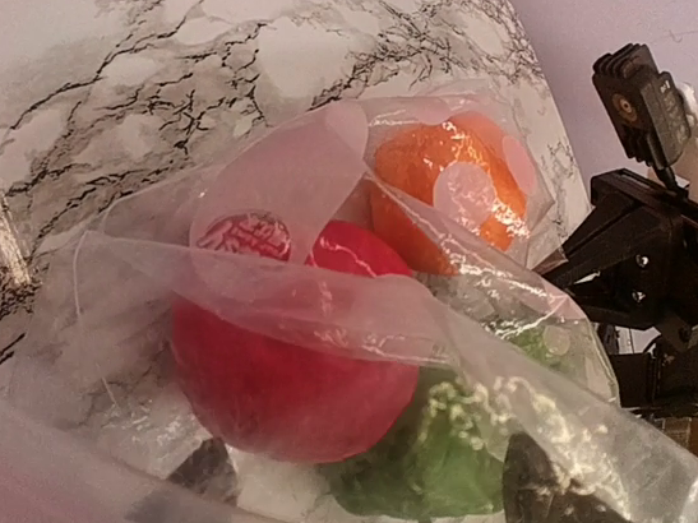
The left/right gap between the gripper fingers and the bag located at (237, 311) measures 0.031 metres left.
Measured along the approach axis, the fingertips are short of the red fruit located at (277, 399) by 0.009 metres.
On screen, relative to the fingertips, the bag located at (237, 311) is higher.
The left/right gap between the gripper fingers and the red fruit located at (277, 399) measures 0.022 metres left.
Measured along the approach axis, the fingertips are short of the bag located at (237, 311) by 0.019 metres.
